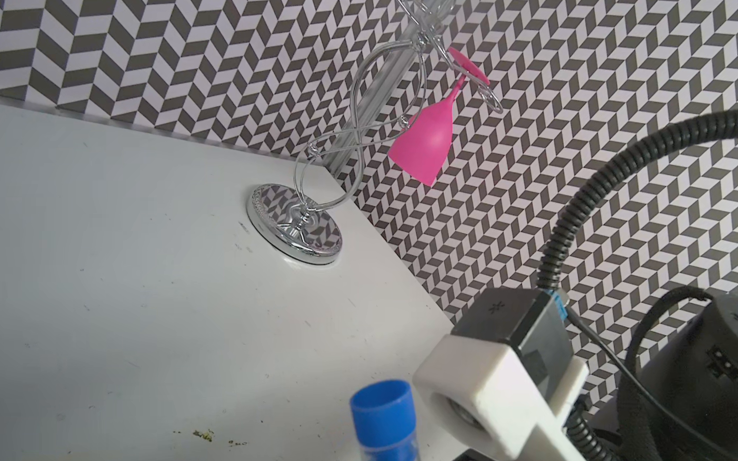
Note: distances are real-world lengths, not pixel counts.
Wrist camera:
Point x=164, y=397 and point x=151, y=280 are 12.0 cm apart.
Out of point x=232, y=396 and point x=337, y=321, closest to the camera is point x=232, y=396.
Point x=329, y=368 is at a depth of 43.0 cm.
